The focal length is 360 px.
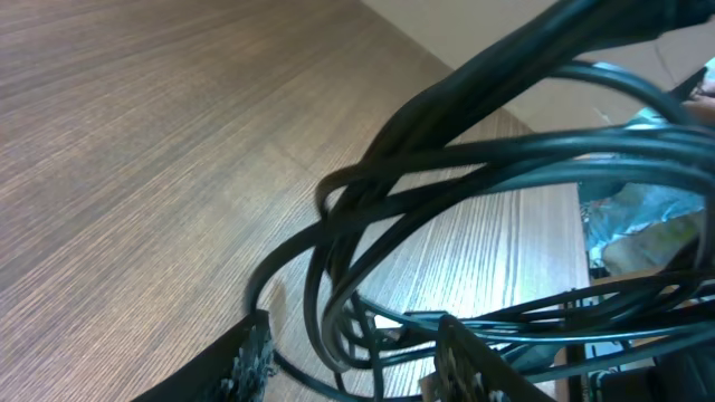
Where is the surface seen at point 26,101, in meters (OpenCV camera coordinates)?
(-0.289, -0.088, 0.312)

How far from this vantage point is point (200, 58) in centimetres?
43.7

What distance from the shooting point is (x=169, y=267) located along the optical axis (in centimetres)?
29.2

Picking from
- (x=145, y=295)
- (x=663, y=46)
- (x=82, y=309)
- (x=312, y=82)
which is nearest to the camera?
(x=82, y=309)

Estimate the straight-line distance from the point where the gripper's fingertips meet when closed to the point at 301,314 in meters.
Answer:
0.240

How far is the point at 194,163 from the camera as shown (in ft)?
1.164

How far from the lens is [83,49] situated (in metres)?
0.367

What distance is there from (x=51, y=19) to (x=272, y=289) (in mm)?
360

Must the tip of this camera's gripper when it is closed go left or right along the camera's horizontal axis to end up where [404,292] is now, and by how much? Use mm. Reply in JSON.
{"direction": "right", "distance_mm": 51}

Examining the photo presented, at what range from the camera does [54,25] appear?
1.203 feet

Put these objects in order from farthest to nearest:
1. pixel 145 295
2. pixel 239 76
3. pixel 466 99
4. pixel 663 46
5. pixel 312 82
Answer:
pixel 663 46 → pixel 312 82 → pixel 239 76 → pixel 145 295 → pixel 466 99

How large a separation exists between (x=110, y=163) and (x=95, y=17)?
0.663 ft

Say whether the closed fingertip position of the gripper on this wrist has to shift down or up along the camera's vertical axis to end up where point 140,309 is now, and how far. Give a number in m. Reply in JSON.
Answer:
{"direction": "down", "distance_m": 0.046}

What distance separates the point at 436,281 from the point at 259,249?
0.667ft

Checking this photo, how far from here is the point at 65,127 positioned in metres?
0.315

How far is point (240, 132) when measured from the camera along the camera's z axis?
1.326 ft

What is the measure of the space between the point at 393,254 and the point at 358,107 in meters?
0.233

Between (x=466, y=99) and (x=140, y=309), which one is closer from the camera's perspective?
(x=466, y=99)

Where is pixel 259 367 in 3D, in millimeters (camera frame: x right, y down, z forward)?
(-23, 39, 85)

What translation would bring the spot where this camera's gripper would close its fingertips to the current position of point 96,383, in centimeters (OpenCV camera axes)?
(-16.9, 8.4, 13.8)

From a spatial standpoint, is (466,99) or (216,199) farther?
(216,199)

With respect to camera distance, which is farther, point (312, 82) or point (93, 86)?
point (312, 82)

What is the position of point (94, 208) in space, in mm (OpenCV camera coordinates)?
(-213, 5, 290)

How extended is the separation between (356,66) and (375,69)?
3.8 cm

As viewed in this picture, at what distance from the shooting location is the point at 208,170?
357 mm

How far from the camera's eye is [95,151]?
315 mm

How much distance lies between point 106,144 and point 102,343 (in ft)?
0.576
